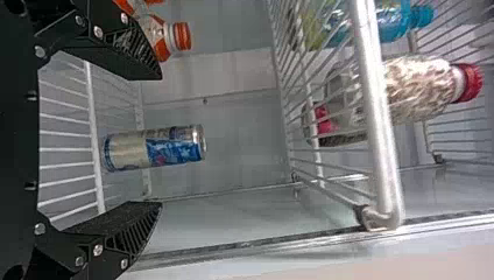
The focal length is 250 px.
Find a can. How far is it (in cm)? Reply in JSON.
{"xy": [170, 146], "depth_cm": 32.8}
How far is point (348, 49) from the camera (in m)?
0.500
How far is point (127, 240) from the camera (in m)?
0.132
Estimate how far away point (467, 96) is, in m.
0.231
